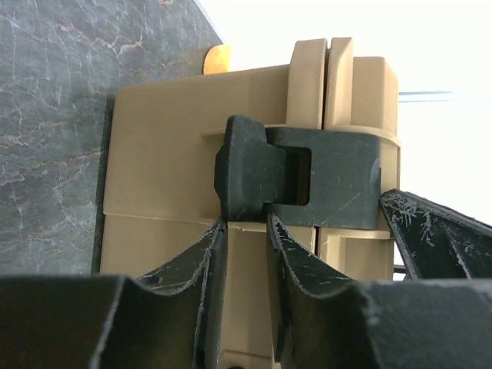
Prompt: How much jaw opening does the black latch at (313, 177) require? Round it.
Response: Approximately 0.05 m.

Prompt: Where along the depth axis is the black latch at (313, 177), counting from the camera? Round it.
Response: Around 0.15 m.

